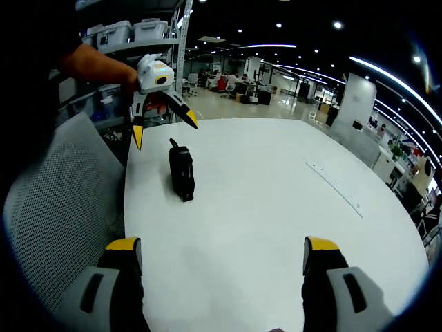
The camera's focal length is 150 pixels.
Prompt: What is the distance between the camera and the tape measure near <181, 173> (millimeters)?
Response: 277 mm

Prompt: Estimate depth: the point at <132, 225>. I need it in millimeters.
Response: 227 mm

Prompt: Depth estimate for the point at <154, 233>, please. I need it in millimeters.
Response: 226 mm

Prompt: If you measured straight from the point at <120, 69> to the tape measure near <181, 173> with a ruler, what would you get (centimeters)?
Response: 31.3 cm

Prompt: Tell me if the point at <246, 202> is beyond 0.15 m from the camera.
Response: Yes

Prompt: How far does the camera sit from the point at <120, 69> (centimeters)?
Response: 22.5 cm

